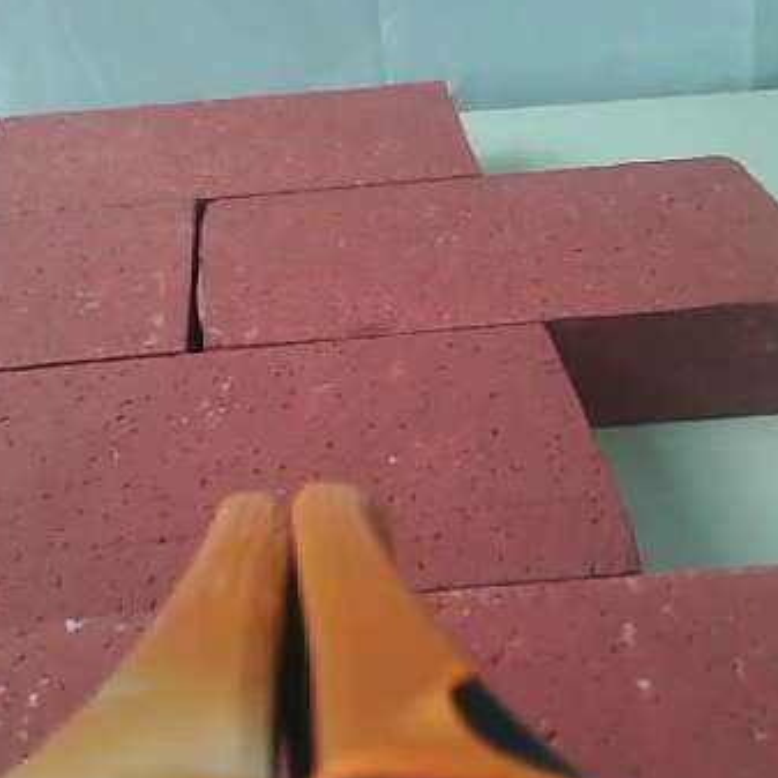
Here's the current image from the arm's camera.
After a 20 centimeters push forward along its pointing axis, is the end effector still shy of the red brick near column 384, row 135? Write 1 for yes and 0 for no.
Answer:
1
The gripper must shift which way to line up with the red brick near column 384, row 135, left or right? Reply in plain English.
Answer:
Compared with the jaws, the red brick near column 384, row 135 is off to the right.
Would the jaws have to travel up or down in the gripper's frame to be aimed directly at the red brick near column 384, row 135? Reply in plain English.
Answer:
To aim directly at the red brick near column 384, row 135, the end effector must shift, in its own frame, down.
